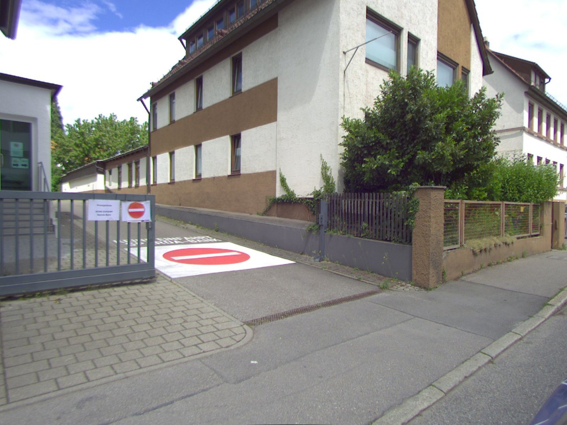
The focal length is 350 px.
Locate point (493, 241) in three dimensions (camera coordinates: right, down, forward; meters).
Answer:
(4.76, 0.63, 7.90)

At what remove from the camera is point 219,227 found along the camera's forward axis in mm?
12137

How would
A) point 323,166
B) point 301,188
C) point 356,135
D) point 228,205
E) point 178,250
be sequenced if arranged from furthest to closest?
1. point 228,205
2. point 301,188
3. point 323,166
4. point 178,250
5. point 356,135

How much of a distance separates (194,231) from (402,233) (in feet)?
24.3

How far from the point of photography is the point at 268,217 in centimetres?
1052

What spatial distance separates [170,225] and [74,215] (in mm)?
8182

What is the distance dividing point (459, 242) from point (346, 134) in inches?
129

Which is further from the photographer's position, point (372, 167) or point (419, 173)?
point (419, 173)

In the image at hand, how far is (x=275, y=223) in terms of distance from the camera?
31.9 feet

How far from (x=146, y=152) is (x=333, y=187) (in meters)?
14.9

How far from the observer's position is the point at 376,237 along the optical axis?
7.36m

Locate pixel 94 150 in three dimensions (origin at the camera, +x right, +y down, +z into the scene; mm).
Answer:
(-21173, -6653, 39708)

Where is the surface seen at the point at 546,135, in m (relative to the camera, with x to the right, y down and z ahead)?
(15.97, -4.48, 21.00)

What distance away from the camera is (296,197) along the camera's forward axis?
1030cm

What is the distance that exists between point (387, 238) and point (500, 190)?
5.59 metres

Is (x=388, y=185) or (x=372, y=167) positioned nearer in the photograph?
(x=372, y=167)

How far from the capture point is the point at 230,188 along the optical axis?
13.2m

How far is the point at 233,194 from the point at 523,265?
9.18m

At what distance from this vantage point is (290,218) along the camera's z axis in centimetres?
1019

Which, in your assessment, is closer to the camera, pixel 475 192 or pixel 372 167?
pixel 372 167

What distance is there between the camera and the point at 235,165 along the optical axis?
14.2 m

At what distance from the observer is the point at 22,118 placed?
11.1 metres

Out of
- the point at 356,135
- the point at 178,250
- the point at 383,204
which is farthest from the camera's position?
the point at 178,250
